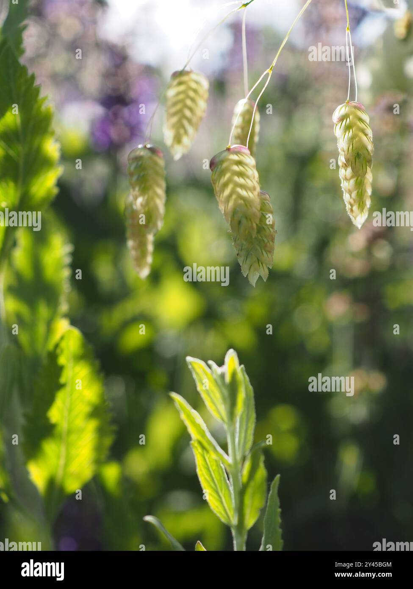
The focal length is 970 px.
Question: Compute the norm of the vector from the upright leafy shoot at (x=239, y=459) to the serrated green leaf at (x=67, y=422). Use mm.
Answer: About 39 mm.

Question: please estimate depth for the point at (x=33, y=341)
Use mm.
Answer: About 198 mm.

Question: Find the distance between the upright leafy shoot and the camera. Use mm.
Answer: About 161 mm.

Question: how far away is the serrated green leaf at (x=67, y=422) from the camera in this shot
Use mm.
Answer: About 184 mm.

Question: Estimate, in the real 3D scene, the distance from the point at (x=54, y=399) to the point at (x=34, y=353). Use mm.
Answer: About 19 mm.

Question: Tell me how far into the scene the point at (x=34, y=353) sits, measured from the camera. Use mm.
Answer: About 197 mm.

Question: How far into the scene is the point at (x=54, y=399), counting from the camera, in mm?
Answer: About 181 mm.

